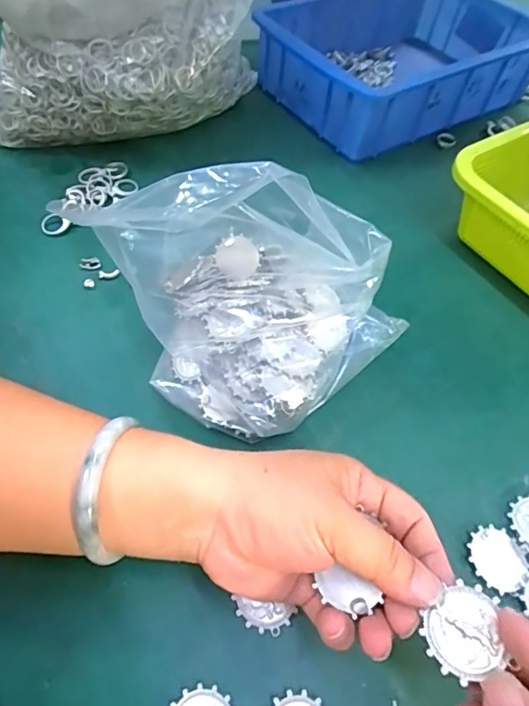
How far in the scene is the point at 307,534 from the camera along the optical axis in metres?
0.217

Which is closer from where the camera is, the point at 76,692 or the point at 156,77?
the point at 76,692

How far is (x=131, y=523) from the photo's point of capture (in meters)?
0.235

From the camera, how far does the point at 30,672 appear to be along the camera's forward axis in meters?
0.253

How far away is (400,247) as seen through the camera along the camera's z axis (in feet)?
1.421

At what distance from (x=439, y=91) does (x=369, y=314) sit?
29.1 centimetres

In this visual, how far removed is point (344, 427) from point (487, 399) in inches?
4.33

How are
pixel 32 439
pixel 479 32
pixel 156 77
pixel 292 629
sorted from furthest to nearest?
pixel 479 32, pixel 156 77, pixel 292 629, pixel 32 439

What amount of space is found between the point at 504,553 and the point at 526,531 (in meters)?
0.018

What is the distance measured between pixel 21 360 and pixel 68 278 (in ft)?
0.245

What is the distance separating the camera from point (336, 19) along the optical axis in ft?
1.889

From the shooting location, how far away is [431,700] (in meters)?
0.268

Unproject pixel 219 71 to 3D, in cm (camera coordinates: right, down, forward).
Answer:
(-4.1, -25.5, 42.3)

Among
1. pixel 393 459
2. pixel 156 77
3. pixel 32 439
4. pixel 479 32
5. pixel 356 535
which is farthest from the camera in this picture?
pixel 479 32

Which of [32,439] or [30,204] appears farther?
[30,204]

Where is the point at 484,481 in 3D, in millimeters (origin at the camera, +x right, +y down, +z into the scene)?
(136, 77, 334)

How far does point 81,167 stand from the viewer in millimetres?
452

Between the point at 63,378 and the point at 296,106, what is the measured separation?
15.34 inches

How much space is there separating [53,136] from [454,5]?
1.757 ft

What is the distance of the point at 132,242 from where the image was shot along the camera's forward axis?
0.260 metres

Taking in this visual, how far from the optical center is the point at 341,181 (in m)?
0.474

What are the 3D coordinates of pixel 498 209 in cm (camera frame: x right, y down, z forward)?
(16.9, -10.5, 36.5)
